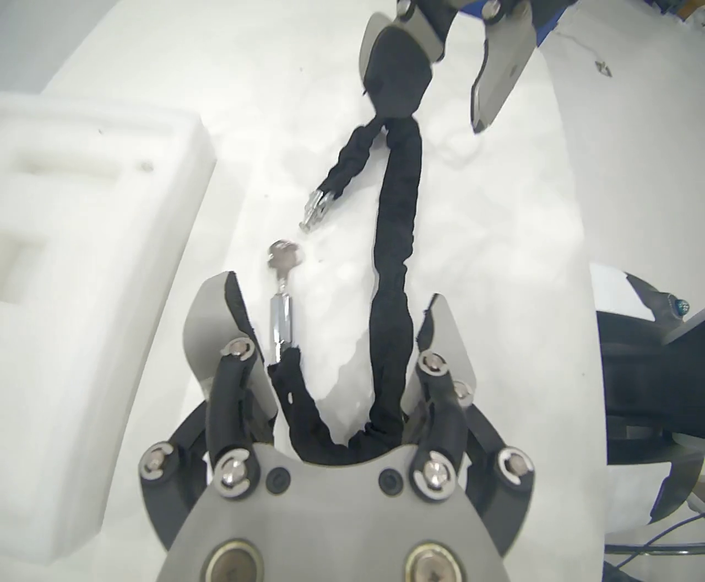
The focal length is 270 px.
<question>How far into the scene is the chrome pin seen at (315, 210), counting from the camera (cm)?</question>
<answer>About 23.6cm</answer>
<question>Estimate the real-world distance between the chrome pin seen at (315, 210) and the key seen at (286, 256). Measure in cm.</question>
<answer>About 5.1cm</answer>
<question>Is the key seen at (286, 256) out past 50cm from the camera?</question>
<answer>Nope</answer>
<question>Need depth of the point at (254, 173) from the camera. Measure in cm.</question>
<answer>About 24.6cm</answer>
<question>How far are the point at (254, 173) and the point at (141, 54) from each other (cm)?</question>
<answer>About 21.7cm</answer>
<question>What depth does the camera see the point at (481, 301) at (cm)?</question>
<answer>About 23.6cm</answer>
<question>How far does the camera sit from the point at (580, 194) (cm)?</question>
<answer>About 116.8cm</answer>
